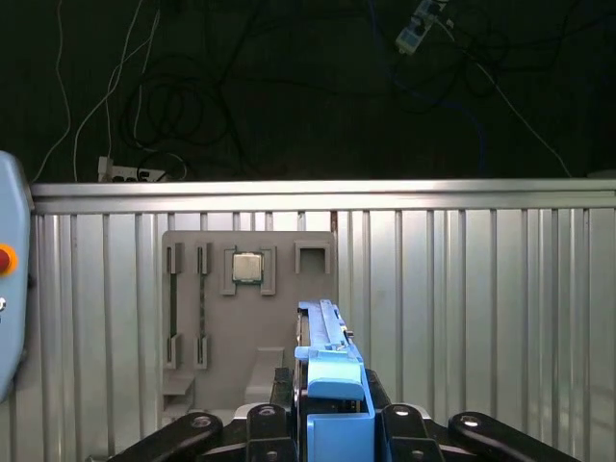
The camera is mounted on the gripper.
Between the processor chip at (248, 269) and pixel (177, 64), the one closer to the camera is the processor chip at (248, 269).
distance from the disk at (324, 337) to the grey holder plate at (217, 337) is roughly 31.6 cm
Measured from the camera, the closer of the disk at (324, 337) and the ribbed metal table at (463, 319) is the disk.
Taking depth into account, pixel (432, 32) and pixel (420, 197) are 107.7 cm apart.
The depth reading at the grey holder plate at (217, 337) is 45.8 cm.
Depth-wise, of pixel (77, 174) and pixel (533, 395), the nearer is pixel (533, 395).
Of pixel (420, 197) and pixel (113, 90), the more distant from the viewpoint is pixel (113, 90).
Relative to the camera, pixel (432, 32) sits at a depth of 128.5 cm.
